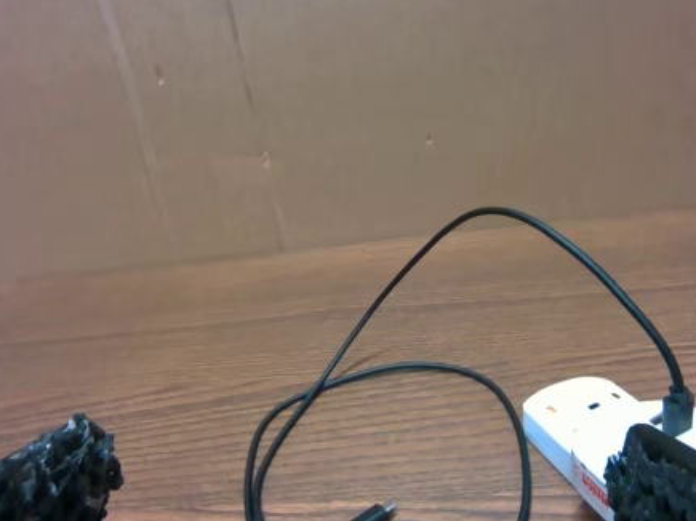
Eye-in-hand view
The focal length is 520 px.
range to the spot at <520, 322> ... 0.43 m
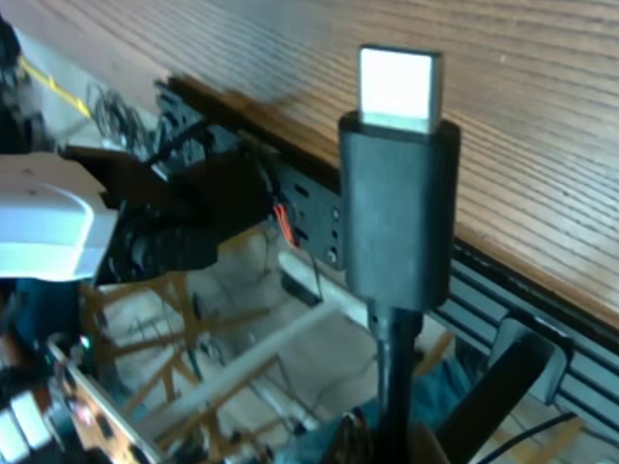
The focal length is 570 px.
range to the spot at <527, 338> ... 0.33 m
